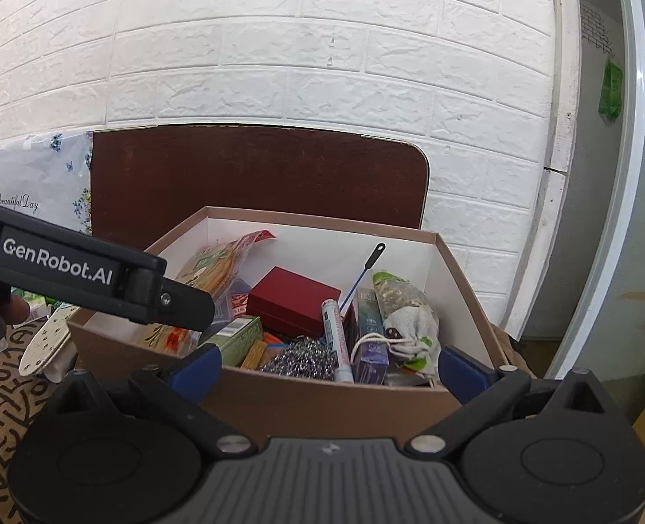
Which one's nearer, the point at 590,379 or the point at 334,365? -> point at 590,379
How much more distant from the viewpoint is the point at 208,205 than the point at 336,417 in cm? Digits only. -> 24.8
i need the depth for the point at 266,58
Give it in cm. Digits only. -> 38.5
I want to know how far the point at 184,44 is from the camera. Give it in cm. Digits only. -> 37.4
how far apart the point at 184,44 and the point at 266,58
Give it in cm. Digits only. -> 13.2
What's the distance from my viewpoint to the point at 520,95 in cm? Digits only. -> 38.4
